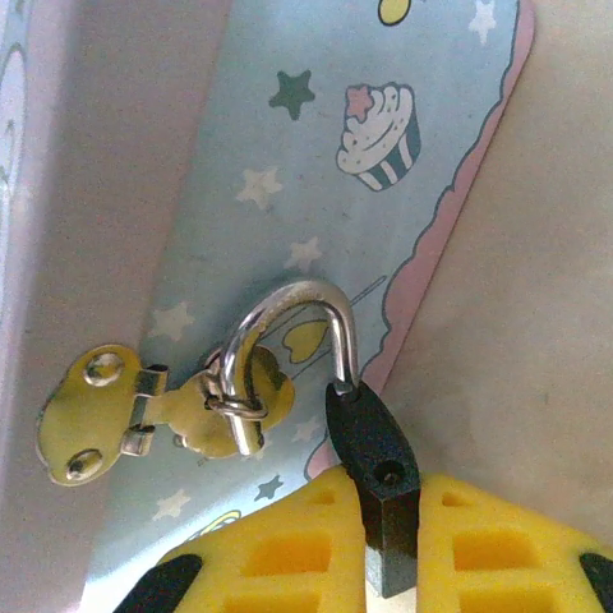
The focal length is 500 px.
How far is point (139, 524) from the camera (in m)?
0.090
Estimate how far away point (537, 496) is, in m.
0.094
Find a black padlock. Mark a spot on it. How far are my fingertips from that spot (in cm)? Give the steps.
Where the fingertips would meet: pixel (386, 501), depth ≈ 9.3 cm
Black padlock: pixel (370, 443), depth ≈ 9.1 cm
Ahead = object depth - fingertip depth = 9.1 - 9.3 = -0.2 cm
Right of the fingertips ≈ -0.3 cm
Down from the fingertips ≈ -1.1 cm
Straight-line distance = sqrt(ahead^2 + right^2 + down^2) = sqrt((-0.2)^2 + (-0.3)^2 + (-1.1)^2) = 1.2 cm
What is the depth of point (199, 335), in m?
0.078
